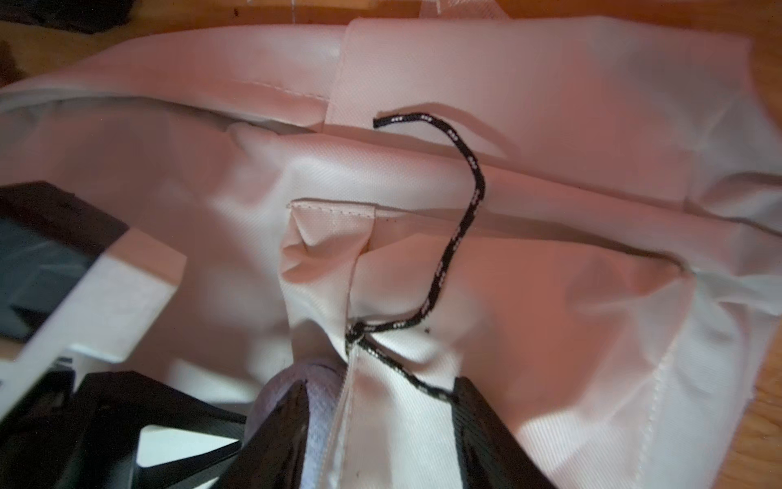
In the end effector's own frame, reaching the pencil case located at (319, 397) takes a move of 2.7 cm to the left, 1.7 cm down and 1.1 cm forward.
